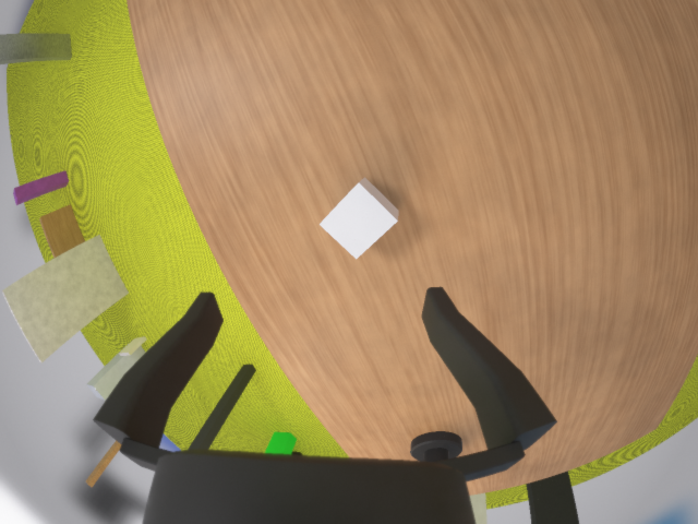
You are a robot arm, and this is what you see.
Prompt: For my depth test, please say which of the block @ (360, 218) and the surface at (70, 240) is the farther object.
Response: surface at (70, 240)

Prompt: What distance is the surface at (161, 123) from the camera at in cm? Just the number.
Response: 25.3

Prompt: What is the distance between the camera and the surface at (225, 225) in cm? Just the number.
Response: 29.3

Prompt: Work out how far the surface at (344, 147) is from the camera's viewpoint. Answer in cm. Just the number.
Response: 23.5

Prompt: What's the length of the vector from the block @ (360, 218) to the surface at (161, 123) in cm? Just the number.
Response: 27.0

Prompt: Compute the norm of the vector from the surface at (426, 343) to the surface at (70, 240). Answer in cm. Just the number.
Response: 282.5

